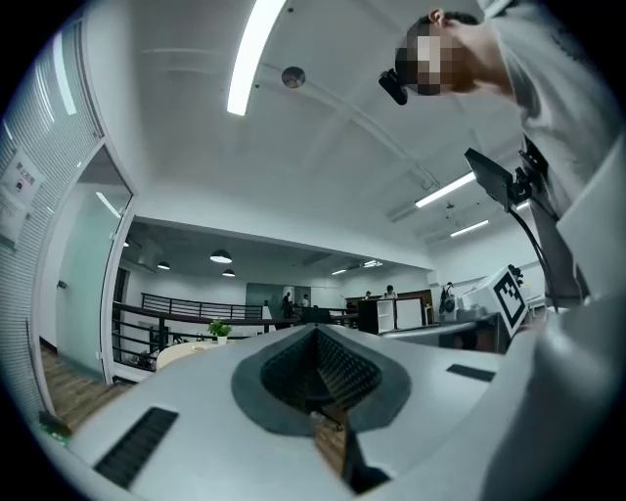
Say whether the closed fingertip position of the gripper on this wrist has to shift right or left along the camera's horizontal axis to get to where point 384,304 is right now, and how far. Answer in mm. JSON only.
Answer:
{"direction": "right", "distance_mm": 955}

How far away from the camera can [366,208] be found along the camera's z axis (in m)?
3.60

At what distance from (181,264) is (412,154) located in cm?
897.4

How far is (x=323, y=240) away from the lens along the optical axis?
2.61 metres

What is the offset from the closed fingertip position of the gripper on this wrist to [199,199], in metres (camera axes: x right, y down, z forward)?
(-1.690, -0.836, 1.668)

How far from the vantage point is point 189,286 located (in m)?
5.50

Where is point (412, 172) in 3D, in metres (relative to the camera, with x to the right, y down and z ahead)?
(2.115, -1.723, 2.622)

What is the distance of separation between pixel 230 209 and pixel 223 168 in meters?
0.86

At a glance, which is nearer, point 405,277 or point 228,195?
point 228,195

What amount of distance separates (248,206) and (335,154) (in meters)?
1.91

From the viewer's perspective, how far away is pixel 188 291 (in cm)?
544.4

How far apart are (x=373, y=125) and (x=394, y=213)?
2.60 metres

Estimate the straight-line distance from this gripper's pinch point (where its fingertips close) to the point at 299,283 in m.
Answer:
7.68

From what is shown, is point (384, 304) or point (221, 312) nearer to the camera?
point (384, 304)

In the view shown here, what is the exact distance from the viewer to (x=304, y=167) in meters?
2.85

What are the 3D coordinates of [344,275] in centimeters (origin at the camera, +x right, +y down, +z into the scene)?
(171.5, 129.0, 811.7)

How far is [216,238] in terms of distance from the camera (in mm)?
5003

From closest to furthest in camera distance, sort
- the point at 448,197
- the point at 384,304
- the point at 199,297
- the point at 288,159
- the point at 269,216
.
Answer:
the point at 384,304
the point at 269,216
the point at 288,159
the point at 448,197
the point at 199,297

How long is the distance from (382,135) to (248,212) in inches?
102.14

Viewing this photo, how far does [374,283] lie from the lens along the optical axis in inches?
268.19

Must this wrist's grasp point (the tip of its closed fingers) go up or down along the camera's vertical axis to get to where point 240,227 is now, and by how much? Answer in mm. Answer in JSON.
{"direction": "up", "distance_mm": 410}

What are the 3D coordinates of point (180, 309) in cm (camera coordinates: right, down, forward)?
(-614.0, 263.7, 517.7)

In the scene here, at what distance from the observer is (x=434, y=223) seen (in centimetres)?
409.8

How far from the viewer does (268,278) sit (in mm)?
6912

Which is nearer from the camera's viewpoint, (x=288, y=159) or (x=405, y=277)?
(x=288, y=159)

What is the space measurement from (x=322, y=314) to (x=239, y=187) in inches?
89.41

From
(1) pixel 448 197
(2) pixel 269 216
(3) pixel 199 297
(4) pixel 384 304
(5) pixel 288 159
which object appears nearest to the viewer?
(4) pixel 384 304
